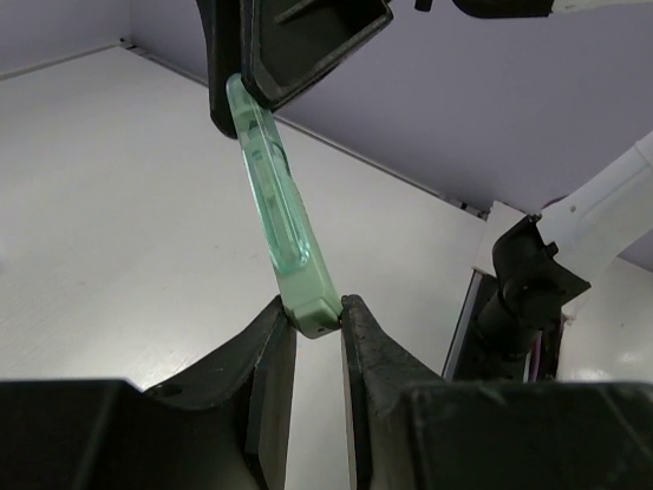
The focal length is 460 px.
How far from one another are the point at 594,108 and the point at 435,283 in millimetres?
330

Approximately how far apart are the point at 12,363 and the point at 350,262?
344 millimetres

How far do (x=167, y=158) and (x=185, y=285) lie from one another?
21.9cm

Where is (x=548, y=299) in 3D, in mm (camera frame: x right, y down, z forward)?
(208, 51, 425)

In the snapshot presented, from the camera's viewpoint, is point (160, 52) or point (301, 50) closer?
point (301, 50)

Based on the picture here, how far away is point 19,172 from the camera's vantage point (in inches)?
20.59

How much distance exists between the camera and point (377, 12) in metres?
0.197

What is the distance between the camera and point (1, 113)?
58.8 cm

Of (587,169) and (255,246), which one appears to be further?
(587,169)

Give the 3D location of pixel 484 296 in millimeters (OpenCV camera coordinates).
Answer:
(195, 64, 562)

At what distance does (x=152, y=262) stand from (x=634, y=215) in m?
0.449

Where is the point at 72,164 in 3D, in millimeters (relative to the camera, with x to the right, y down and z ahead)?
(-303, -96, 556)

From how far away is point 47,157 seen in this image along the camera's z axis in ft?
1.816

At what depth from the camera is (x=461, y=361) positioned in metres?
0.481

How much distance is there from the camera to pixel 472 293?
0.571 m

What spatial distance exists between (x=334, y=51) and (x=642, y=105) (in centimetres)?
58.5

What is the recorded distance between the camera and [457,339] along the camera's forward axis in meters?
0.510

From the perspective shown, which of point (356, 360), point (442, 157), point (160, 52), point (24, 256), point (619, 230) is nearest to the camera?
point (356, 360)

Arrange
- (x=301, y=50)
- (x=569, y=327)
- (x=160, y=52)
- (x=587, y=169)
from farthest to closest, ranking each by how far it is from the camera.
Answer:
1. (x=160, y=52)
2. (x=587, y=169)
3. (x=569, y=327)
4. (x=301, y=50)

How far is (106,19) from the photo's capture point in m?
0.792

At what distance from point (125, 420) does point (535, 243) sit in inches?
17.49

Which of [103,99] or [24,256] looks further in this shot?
[103,99]

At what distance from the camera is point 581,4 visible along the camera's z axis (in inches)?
10.55
